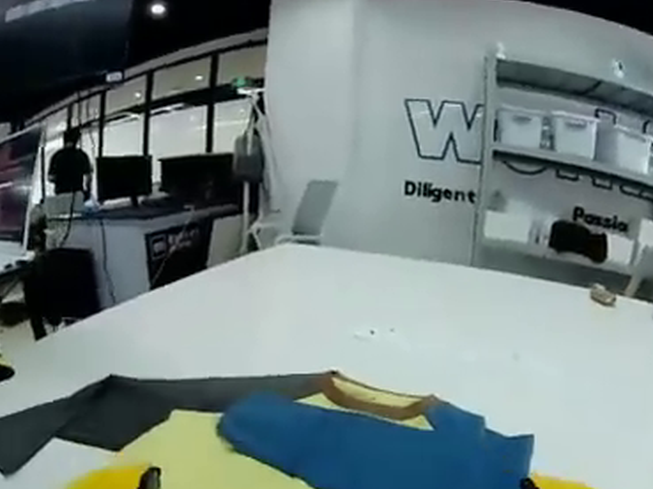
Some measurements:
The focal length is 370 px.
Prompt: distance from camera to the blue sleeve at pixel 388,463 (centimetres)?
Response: 28cm

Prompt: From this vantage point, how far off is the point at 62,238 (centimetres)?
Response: 226cm

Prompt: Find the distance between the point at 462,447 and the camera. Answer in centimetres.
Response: 30cm

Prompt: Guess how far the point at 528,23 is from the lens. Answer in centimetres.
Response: 218cm

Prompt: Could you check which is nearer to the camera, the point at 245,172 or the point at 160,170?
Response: the point at 245,172

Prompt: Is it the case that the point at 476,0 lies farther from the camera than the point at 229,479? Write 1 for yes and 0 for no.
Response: 1

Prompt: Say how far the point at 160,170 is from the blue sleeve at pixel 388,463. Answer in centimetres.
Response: 398cm

